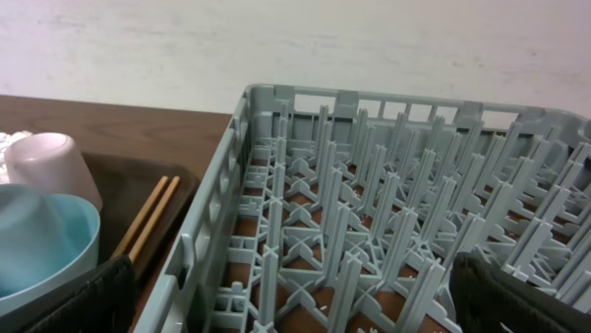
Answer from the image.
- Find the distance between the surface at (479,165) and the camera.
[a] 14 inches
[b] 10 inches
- a
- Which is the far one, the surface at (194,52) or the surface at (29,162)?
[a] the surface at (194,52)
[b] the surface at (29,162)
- a
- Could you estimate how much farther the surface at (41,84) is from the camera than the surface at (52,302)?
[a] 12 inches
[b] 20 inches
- b
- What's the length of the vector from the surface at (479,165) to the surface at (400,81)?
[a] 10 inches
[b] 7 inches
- a
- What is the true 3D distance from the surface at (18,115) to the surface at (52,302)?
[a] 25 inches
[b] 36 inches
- a
